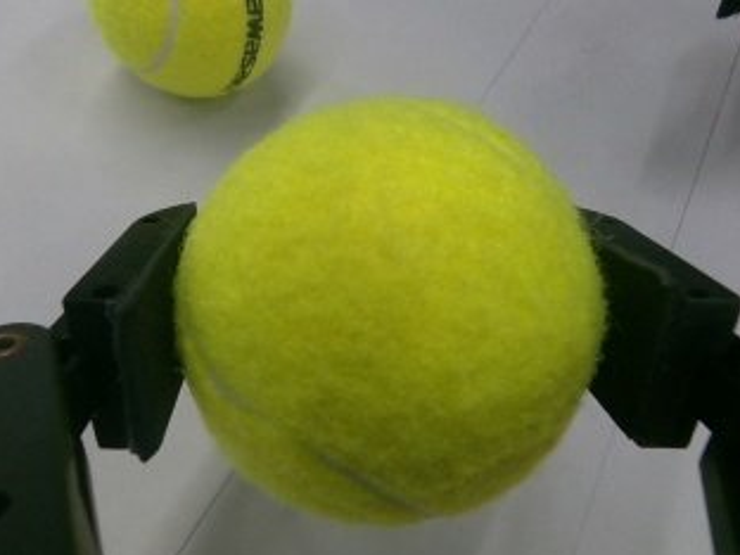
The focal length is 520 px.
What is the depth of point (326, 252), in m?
0.051
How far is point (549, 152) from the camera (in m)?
0.211
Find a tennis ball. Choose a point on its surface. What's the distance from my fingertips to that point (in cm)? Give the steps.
Where the fingertips would meet: pixel (361, 262), depth ≈ 10.8 cm
Tennis ball: pixel (198, 46), depth ≈ 16.1 cm
Forward = object depth - fingertip depth = 16.1 - 10.8 = 5.3 cm
Right of the fingertips ≈ -4.9 cm
Down from the fingertips ≈ -7.0 cm
Total distance = √(forward² + right² + down²) = √(5.3² + (-4.9)² + (-7.0)²) = 10.1 cm
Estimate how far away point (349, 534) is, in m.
0.136
